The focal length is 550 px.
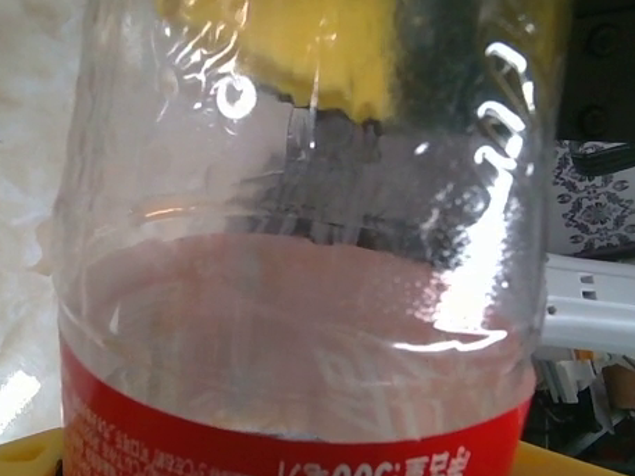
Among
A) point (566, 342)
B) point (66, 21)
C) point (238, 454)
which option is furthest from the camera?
point (566, 342)

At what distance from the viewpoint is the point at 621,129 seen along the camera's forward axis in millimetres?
114

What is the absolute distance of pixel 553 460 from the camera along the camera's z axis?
81 millimetres

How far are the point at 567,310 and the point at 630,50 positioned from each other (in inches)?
9.90

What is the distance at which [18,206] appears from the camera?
9.96 inches

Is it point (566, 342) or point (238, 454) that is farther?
point (566, 342)

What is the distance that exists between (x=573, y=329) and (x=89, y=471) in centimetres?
32.7

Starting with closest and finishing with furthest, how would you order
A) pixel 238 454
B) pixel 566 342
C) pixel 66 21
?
pixel 238 454 < pixel 66 21 < pixel 566 342

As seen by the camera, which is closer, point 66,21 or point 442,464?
point 442,464

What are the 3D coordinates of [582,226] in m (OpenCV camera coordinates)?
(0.306, -0.012, 0.664)

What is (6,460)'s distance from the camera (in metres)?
0.072

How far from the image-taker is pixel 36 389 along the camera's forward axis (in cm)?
24.1

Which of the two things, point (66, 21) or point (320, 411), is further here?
point (66, 21)

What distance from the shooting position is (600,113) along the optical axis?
117mm

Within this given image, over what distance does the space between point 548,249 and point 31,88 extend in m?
0.608

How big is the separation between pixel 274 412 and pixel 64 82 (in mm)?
293

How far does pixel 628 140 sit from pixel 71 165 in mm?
251

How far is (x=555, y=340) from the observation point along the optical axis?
13.32 inches

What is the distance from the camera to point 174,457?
2.09 inches

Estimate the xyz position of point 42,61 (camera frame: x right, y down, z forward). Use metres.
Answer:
(-0.148, -0.095, 0.283)

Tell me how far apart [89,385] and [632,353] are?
1.196 feet

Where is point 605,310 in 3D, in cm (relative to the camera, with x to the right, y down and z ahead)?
(16.9, 4.3, 33.7)

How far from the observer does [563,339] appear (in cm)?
33.7
